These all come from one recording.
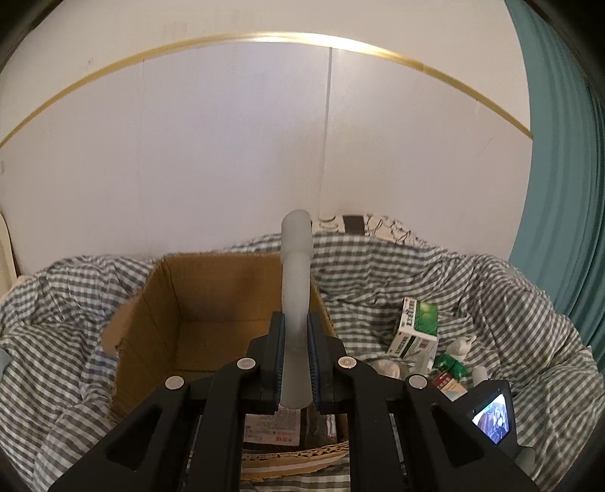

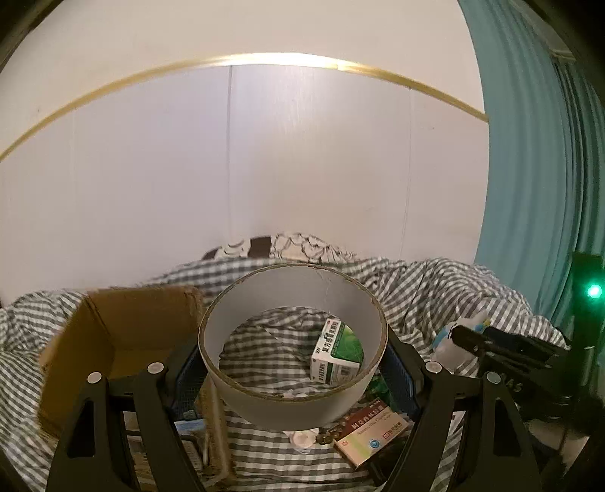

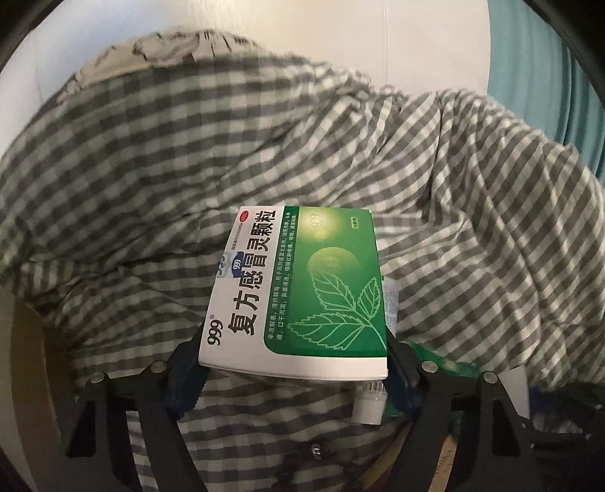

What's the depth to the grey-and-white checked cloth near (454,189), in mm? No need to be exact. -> 184
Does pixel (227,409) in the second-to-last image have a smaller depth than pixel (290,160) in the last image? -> no
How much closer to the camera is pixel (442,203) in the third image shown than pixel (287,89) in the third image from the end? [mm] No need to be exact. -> 170
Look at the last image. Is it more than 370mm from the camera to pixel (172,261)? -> no
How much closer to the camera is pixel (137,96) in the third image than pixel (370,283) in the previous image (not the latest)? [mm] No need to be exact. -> 358
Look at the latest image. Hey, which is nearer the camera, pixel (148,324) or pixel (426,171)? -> pixel (148,324)
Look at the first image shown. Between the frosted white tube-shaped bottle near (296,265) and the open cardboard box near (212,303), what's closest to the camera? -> frosted white tube-shaped bottle
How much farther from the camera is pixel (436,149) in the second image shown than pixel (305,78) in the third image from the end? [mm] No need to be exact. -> 105
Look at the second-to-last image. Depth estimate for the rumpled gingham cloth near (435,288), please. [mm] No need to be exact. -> 421
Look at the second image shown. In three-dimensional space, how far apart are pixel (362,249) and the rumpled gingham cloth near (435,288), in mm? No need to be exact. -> 188
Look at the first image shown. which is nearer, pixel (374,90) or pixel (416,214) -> pixel (374,90)
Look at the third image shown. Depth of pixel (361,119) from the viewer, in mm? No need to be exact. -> 169
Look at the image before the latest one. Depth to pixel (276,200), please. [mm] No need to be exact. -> 445
